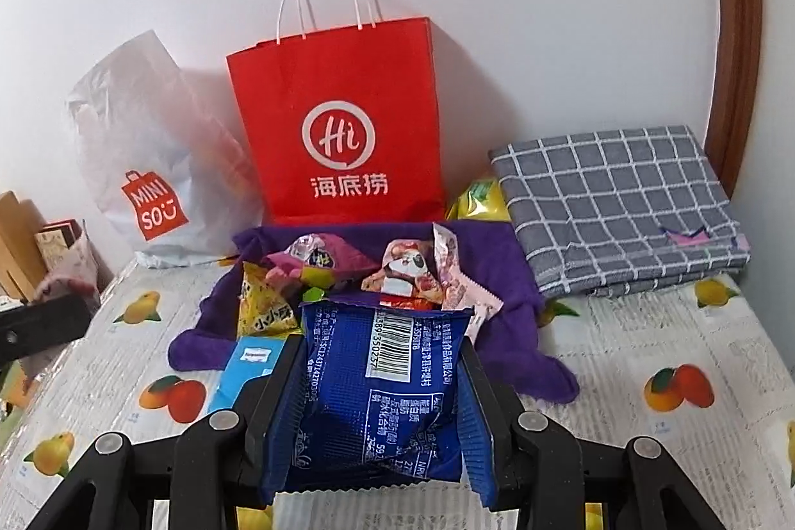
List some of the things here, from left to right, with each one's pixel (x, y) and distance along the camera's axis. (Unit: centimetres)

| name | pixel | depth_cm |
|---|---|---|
| white plastic bag | [167, 174] | 43.7 |
| yellow snack packet | [263, 311] | 37.4 |
| pink snack packet | [322, 261] | 40.4 |
| pink snack packet | [404, 272] | 38.7 |
| pink snack packet | [461, 291] | 37.3 |
| yellow snack packet | [483, 199] | 48.4 |
| purple cloth | [491, 254] | 43.1 |
| gray checkered cloth | [618, 212] | 42.8 |

